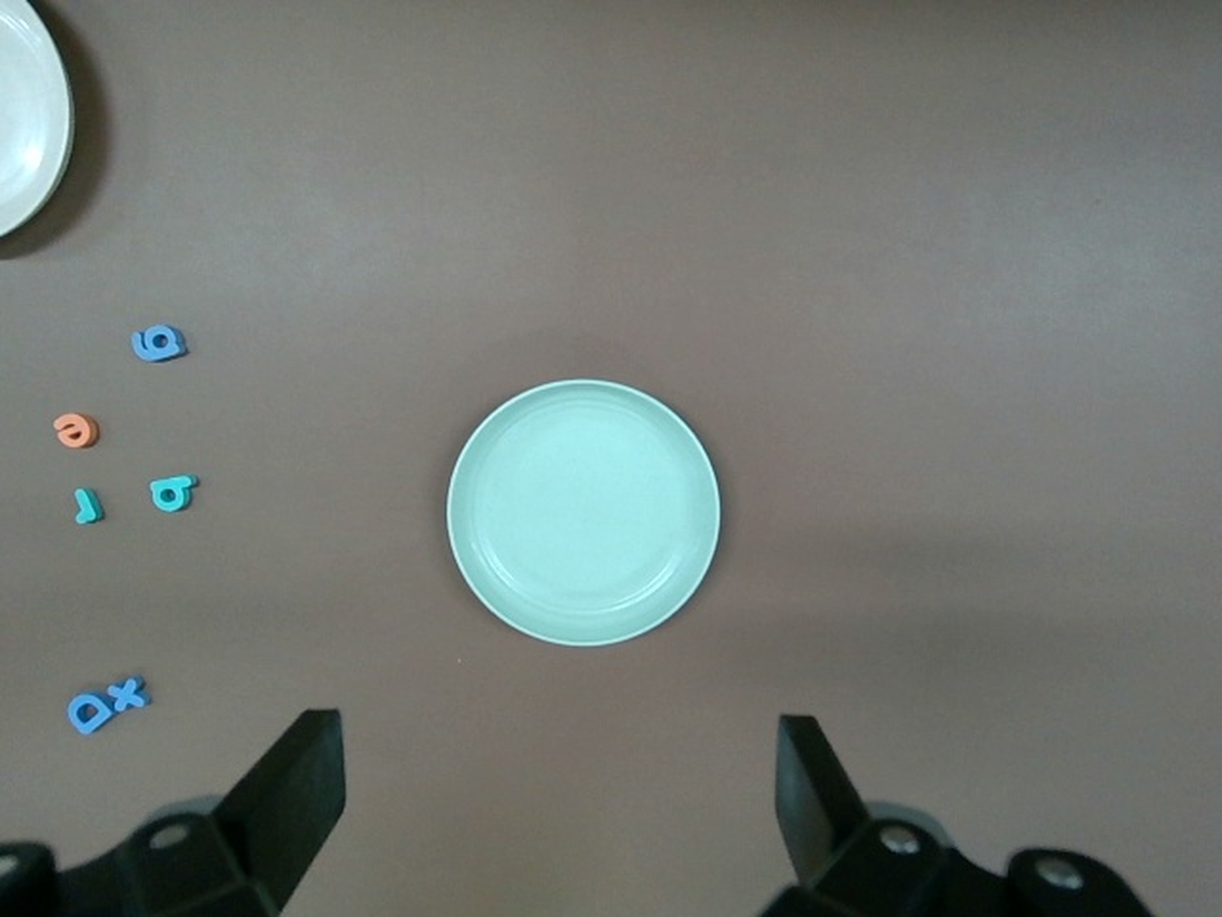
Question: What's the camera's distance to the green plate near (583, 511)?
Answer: About 55.9 centimetres

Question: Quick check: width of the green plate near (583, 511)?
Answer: About 19.9 centimetres

